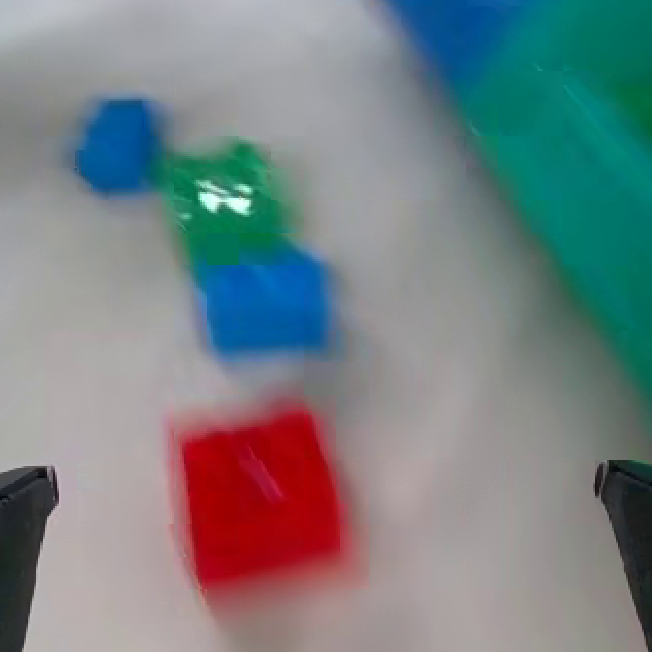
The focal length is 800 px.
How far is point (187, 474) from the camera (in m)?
0.160
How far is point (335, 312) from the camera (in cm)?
21.7
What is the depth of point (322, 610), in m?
0.166
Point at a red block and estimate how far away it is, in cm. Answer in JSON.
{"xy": [260, 499], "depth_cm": 15.7}
